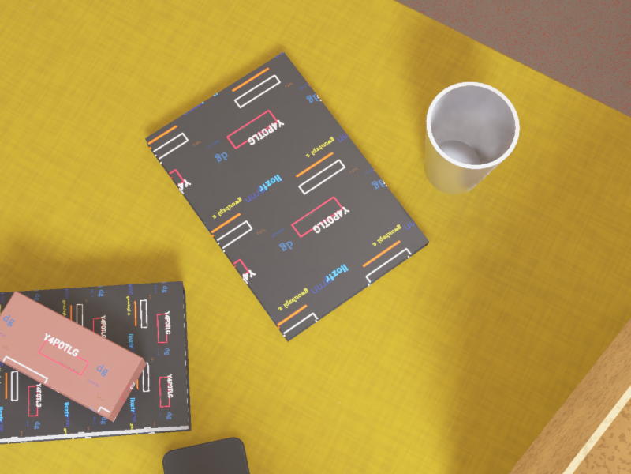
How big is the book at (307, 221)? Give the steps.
Physical size ≈ 22.2 cm
Edges: (217, 93), (358, 292)
Apparent size = sqrt((358 - 217)^2 + (292 - 93)^2) = 244 px
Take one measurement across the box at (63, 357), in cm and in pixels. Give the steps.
Physical size ≈ 5.3 cm
Edges: (48, 386), (80, 325)
Apparent size = sqrt((80 - 48)^2 + (386 - 325)^2) = 69 px
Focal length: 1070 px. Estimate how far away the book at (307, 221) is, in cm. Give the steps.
Distance = focal length * physical size / apparent size = 1070 * 22.2 / 244 = 97.4 cm
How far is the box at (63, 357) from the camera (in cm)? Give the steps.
Distance = focal length * physical size / apparent size = 1070 * 5.3 / 69 = 82.2 cm
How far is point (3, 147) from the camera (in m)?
0.95
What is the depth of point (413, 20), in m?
1.01
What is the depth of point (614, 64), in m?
1.91
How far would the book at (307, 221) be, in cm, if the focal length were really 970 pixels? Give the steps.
Distance = focal length * physical size / apparent size = 970 * 22.2 / 244 = 88.3 cm
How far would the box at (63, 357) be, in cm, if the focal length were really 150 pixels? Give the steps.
Distance = focal length * physical size / apparent size = 150 * 5.3 / 69 = 11.5 cm
